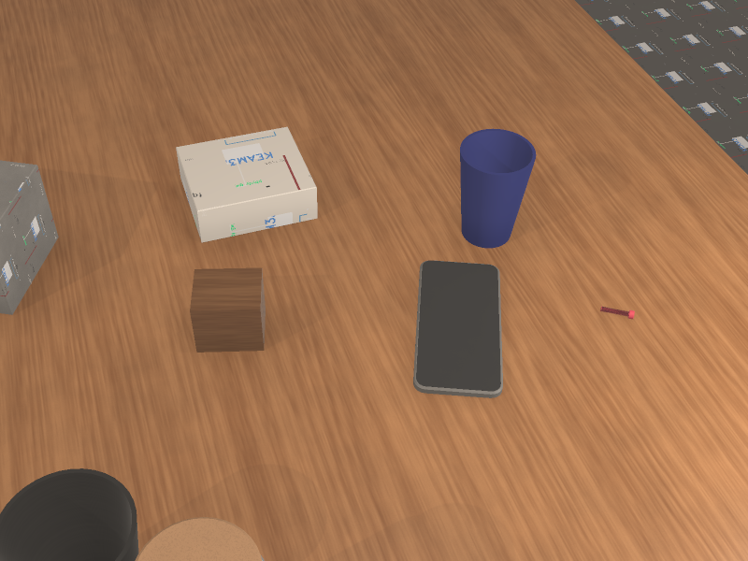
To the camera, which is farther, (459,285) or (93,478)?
(459,285)

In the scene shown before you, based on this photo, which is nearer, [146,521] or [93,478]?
[93,478]

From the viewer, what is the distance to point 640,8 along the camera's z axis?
2765 mm

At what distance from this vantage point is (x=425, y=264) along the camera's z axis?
86.0 cm

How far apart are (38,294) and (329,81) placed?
429 millimetres

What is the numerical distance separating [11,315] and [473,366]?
40.4 cm

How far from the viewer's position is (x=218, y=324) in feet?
2.512

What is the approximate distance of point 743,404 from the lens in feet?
2.508

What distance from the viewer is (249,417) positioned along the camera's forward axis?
743 mm

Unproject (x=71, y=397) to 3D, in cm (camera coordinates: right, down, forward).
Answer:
(-24.5, 9.5, 75.2)

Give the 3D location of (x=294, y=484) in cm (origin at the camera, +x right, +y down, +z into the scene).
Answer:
(-5.9, 15.4, 70.0)

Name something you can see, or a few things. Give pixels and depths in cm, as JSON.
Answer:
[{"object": "box", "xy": [247, 183], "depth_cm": 88.5}, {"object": "phone", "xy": [458, 330], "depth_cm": 80.3}]

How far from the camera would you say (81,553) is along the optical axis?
63.1 centimetres

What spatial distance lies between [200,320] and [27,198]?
198 mm

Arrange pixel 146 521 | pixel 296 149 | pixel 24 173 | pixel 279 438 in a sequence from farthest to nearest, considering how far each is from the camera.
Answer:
pixel 296 149 > pixel 24 173 > pixel 279 438 > pixel 146 521

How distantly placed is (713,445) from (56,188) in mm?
660

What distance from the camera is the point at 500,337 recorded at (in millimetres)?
800

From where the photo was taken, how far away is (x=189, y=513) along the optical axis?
0.680m
